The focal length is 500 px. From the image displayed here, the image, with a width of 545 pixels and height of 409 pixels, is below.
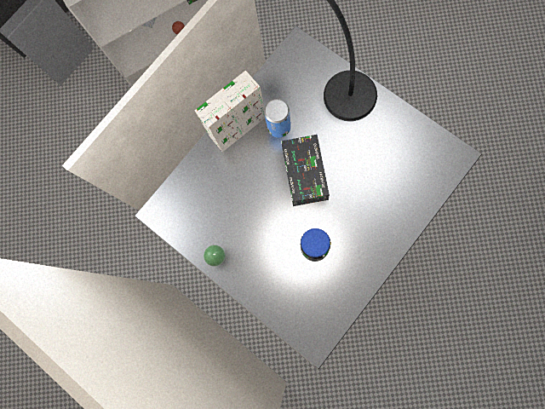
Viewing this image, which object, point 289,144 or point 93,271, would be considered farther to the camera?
point 93,271

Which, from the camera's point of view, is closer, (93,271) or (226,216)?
(226,216)

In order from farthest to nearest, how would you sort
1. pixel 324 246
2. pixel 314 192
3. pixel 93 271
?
pixel 93 271, pixel 314 192, pixel 324 246

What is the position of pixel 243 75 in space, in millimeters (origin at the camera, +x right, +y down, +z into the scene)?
(-72, -317, 1225)

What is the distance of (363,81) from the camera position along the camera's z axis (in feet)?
4.579

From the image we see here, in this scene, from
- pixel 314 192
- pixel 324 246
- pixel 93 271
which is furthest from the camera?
pixel 93 271

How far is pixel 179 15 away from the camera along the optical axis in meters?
2.227

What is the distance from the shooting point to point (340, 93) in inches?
54.86

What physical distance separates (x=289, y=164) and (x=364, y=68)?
1286mm

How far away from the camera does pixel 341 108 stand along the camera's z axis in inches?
54.49

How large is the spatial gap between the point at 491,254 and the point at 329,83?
4.138 feet

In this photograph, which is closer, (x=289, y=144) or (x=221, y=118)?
(x=221, y=118)

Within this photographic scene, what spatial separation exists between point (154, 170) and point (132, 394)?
38.71 inches

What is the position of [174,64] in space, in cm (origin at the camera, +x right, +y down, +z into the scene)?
(-27.4, -39.0, 138.9)

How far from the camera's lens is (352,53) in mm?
1176

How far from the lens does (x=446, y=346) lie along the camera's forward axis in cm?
213.2

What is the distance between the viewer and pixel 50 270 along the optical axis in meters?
1.162

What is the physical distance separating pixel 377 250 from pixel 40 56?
1813mm

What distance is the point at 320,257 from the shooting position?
123.3cm

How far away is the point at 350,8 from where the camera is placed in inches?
97.45

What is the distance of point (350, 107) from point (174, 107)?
0.549 meters

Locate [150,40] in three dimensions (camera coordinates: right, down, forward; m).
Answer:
(-0.542, -0.727, 2.212)

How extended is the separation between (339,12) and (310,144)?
36.3 centimetres
